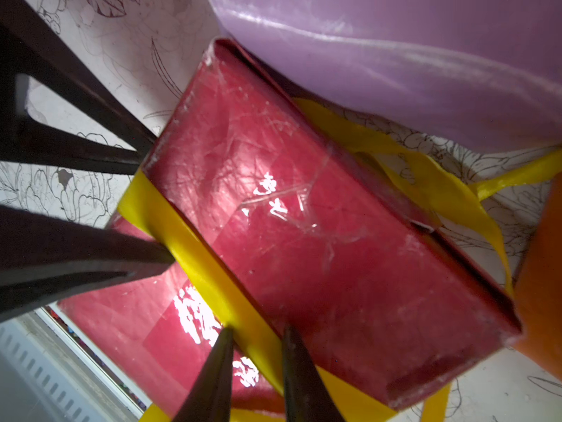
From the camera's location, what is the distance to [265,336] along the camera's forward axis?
3.52 inches

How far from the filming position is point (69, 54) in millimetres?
75

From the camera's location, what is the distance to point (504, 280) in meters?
0.15

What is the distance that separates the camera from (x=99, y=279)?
0.07 metres

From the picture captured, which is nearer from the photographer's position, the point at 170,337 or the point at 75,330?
the point at 170,337

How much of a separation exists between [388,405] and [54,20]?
28.9 centimetres

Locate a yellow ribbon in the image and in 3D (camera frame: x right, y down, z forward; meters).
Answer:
(198,262), at (-0.031, 0.018, 0.087)

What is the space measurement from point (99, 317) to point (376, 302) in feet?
0.38

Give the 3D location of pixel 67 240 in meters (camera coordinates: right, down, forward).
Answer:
(-0.057, 0.007, 0.058)

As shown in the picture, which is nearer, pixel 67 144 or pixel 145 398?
pixel 67 144

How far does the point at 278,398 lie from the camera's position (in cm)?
9.6

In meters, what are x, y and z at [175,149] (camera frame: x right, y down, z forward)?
(-0.038, -0.021, 0.082)

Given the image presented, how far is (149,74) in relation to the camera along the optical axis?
15.3cm

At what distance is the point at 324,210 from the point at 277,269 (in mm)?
26

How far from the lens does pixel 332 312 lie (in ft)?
0.29

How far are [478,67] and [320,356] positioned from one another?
3.78 inches

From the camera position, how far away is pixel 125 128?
0.295ft
